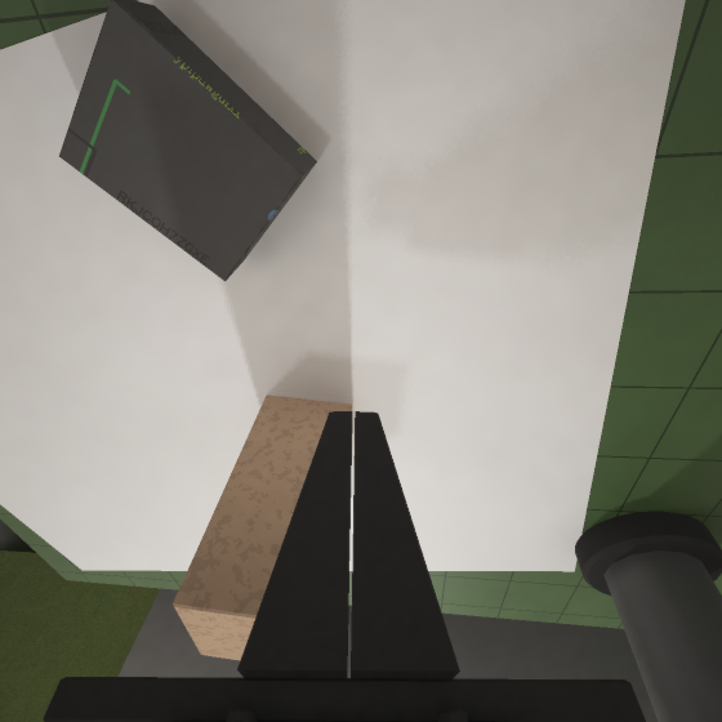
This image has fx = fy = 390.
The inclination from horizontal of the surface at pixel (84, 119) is 0 deg.
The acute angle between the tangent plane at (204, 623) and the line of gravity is 90 deg.
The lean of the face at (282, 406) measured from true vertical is 0 deg.
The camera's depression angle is 53 deg.
